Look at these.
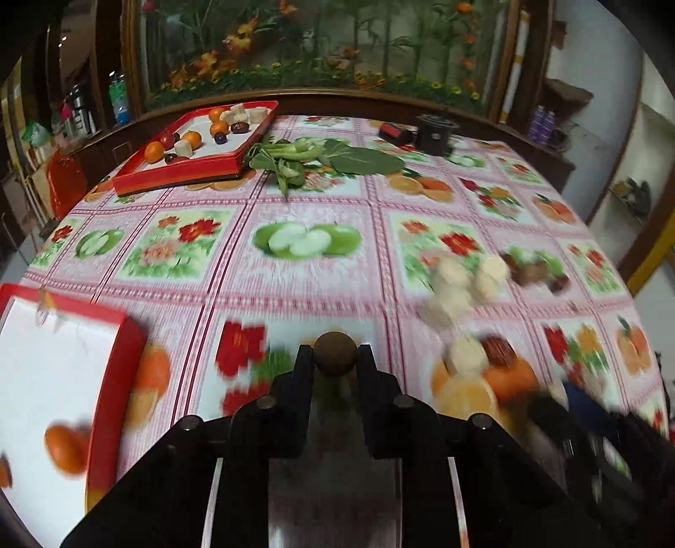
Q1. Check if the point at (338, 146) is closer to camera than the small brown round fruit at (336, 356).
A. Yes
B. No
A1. B

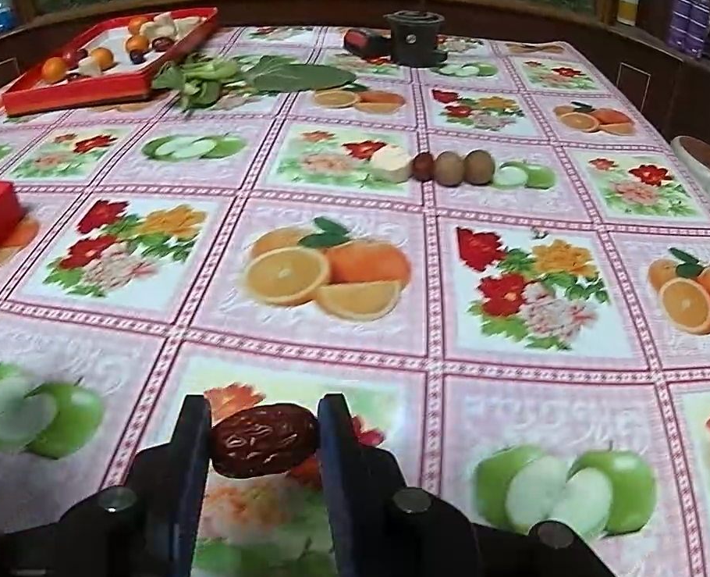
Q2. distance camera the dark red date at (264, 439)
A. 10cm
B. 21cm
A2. A

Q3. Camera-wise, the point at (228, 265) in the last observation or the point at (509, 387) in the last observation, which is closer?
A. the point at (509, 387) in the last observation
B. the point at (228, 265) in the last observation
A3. A

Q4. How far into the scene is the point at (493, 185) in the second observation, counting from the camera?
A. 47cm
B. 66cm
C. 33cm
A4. C

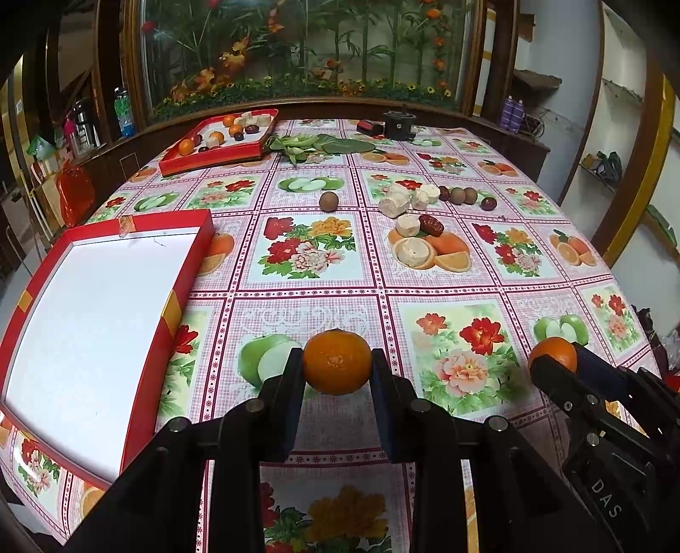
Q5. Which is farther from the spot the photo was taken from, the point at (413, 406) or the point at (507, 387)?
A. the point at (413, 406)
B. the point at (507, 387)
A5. B

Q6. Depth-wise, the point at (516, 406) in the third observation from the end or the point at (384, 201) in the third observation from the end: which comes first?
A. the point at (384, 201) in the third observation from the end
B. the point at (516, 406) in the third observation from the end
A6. B

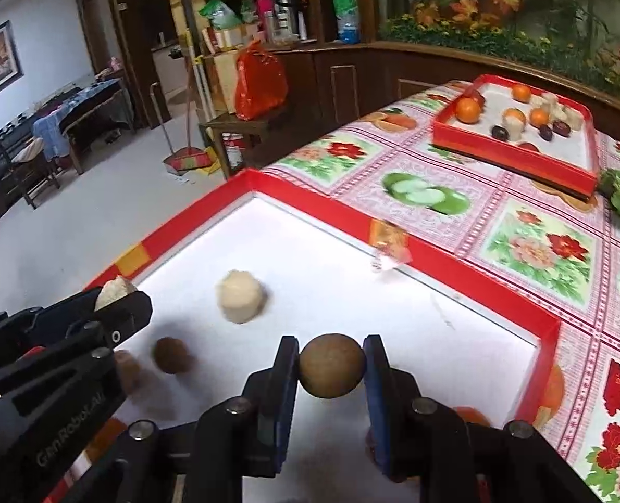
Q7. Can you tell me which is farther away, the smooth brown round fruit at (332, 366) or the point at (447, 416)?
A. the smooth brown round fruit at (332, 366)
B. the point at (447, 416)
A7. A

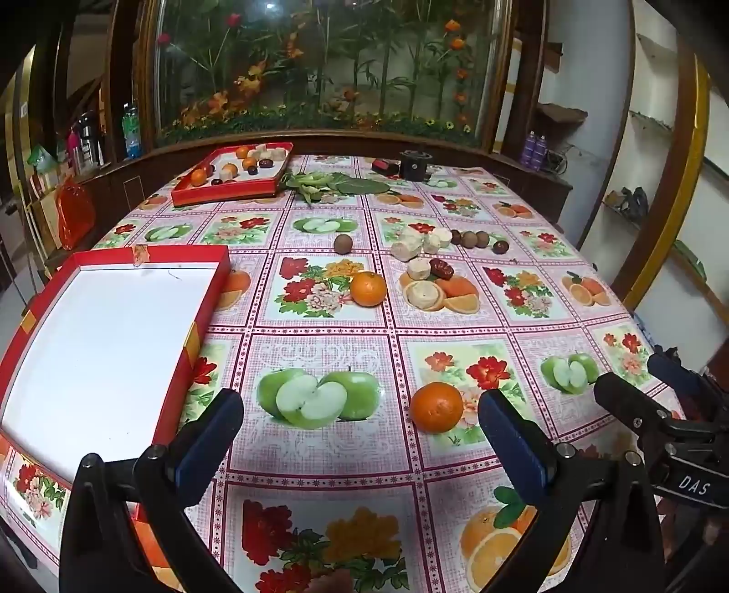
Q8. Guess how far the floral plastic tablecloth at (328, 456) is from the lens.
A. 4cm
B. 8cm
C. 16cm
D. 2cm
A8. C

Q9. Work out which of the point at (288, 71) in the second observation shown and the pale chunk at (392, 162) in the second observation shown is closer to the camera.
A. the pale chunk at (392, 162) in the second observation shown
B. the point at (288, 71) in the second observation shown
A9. A

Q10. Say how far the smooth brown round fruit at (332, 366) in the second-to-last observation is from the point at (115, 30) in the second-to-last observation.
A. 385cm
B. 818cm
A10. A

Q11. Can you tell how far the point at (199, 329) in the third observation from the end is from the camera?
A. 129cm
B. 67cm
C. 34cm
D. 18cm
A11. D

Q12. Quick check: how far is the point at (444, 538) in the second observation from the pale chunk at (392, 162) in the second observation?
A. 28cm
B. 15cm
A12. A

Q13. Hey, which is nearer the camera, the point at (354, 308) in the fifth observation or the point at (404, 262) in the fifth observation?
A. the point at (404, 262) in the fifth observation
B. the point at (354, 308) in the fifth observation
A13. B

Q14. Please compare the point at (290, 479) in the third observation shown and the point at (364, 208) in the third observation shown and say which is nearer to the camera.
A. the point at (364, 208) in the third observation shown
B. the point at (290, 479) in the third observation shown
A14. B

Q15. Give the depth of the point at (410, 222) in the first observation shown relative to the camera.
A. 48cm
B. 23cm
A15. B

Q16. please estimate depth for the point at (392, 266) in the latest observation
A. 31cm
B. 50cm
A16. A

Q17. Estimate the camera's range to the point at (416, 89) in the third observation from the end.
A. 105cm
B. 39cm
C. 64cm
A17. A

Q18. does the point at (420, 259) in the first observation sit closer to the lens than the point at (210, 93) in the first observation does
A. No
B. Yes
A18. B

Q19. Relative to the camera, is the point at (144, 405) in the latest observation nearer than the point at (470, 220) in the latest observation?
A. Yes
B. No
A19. A

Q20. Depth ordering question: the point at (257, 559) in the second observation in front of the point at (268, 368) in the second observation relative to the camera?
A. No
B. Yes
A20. B

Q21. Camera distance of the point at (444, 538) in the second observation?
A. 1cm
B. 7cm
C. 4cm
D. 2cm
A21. B

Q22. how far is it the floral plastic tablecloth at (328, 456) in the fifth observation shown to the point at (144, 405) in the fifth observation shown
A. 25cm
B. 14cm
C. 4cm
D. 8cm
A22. B

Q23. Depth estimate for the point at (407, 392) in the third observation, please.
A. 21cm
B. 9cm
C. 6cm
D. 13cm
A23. B

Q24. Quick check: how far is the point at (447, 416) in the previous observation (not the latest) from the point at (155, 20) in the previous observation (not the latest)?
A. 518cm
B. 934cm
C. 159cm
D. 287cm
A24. A

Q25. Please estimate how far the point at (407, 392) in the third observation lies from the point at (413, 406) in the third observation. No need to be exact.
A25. 1cm

